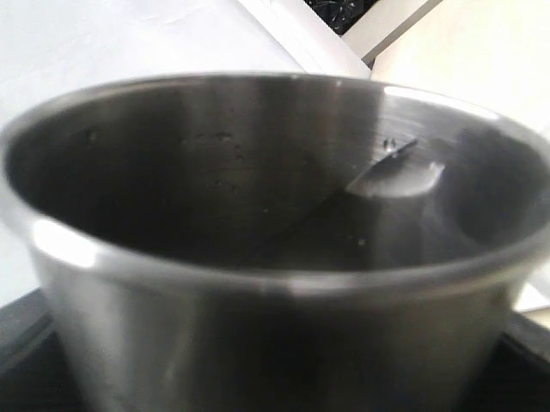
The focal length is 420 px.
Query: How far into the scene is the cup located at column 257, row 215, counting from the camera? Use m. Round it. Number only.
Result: 0.15
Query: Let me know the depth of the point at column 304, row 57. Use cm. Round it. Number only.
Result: 86
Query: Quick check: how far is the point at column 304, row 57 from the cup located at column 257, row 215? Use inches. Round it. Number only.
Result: 30
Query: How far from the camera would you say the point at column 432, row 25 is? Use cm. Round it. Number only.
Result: 81
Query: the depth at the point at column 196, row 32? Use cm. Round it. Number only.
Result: 66
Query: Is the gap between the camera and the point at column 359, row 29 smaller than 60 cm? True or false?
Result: false
